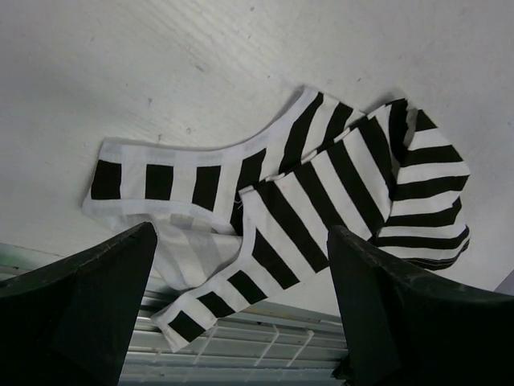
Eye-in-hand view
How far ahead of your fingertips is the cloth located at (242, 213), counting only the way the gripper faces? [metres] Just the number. 0.088
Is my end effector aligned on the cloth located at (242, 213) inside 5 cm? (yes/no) No
